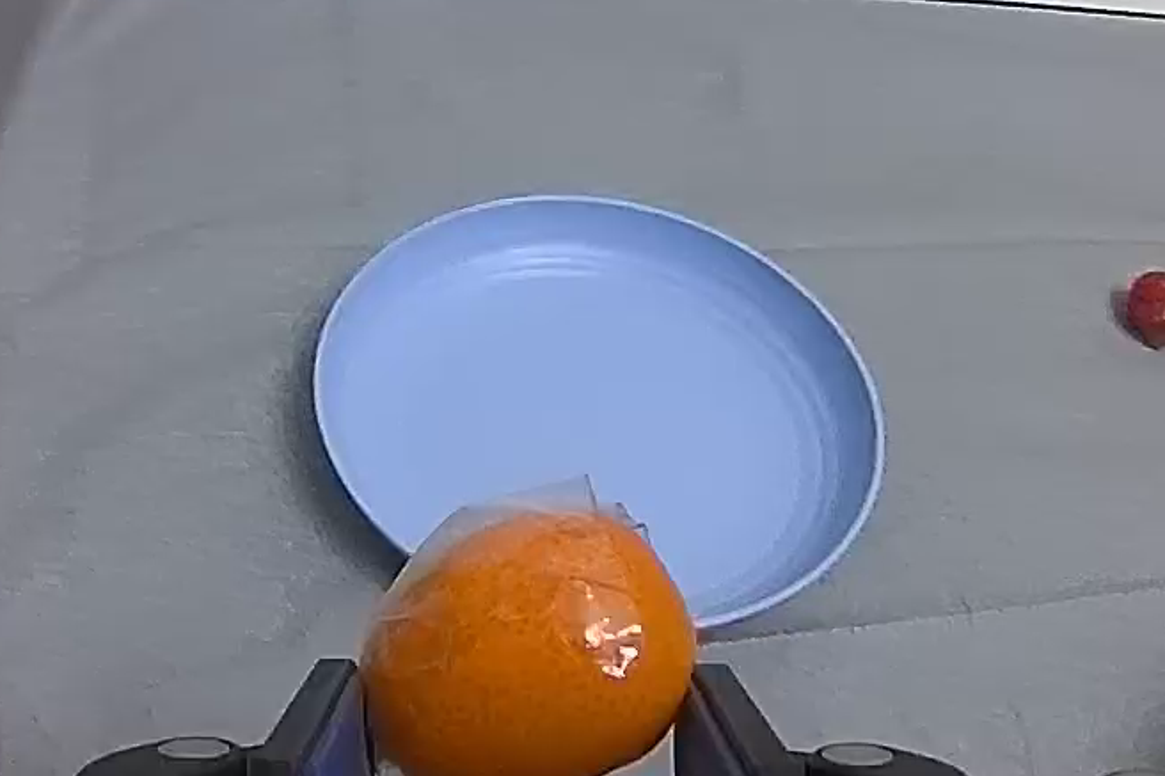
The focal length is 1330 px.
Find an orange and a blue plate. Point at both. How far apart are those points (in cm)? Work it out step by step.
Orange: at (535, 659), depth ~ 13.6 cm
Blue plate: at (515, 347), depth ~ 49.0 cm
Offset across the image ~ 4.1 cm
Depth offset = 49.0 - 13.6 = 35.4 cm
Distance = sqrt(offset across the image**2 + depth offset**2) = sqrt(4.1**2 + 35.4**2) = 35.6 cm
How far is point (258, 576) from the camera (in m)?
0.414
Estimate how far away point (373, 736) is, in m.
0.140
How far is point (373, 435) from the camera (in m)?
0.450
